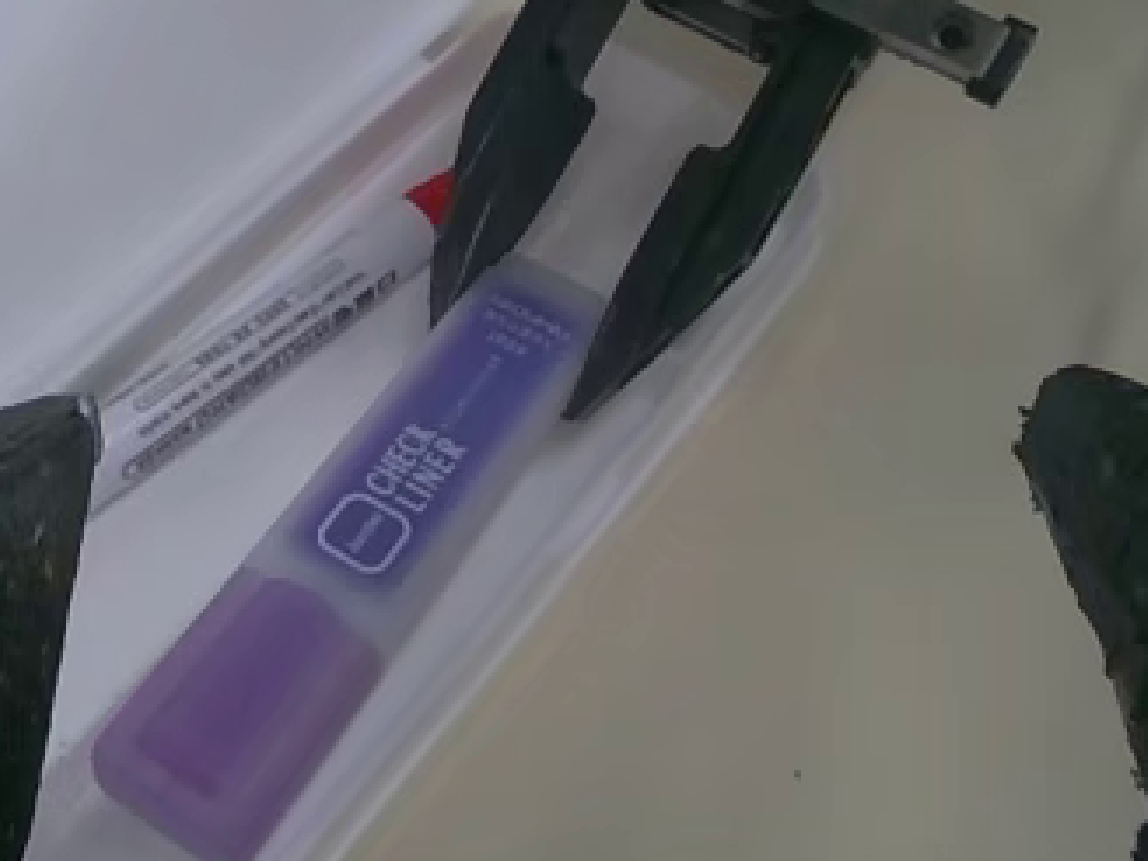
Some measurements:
Does the red marker at (204, 379) need to move down or up in the image so that it reaches the purple marker at (243, 708)?
down
Is the purple marker at (243, 708) too wide to fit in a gripper that opens to 10 mm? Return a boolean.
True
